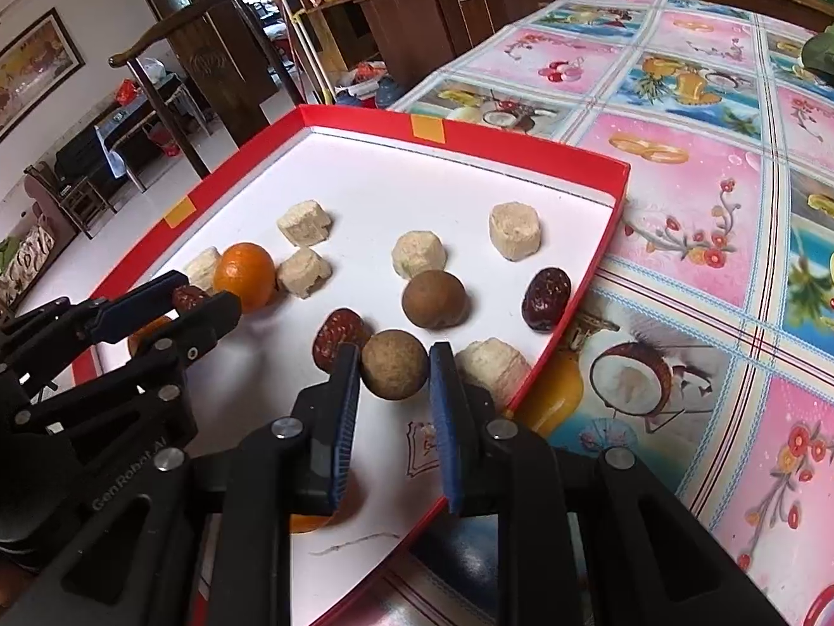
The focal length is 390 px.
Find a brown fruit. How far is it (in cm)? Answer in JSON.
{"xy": [393, 362], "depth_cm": 10.8}
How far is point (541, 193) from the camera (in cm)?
18.4
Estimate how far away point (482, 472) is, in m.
0.068
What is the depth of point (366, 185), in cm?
23.2
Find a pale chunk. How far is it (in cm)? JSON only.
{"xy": [513, 222], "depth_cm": 16.2}
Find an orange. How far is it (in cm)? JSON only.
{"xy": [245, 270], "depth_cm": 16.9}
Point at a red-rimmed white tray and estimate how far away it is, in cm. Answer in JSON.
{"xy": [386, 176], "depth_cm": 23.2}
